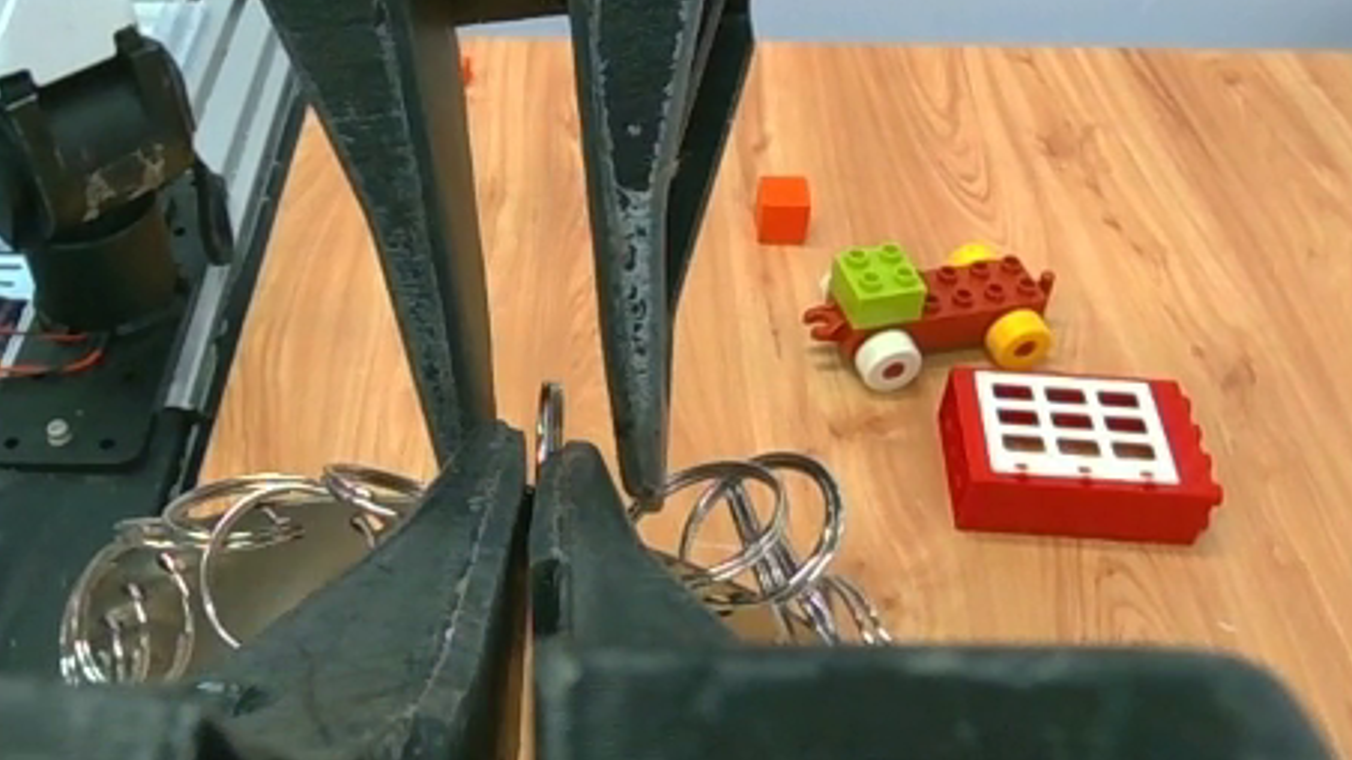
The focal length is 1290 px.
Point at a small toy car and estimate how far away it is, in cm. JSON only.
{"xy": [895, 312], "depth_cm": 56.9}
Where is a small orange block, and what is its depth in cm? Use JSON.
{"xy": [782, 190], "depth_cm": 65.2}
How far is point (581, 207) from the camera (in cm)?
67.6
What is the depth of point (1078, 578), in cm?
50.7
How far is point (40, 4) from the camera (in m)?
0.472
